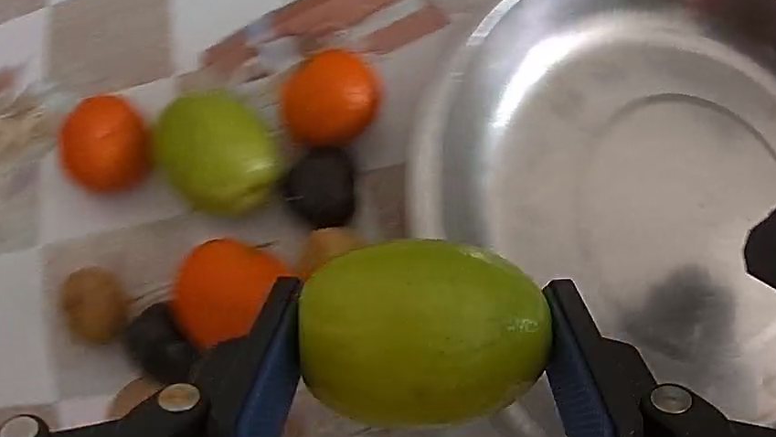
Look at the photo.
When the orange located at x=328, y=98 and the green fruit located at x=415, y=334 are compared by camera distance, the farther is the orange.
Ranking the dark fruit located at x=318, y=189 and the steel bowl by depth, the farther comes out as the steel bowl.
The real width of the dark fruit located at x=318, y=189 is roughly 2.5 cm.
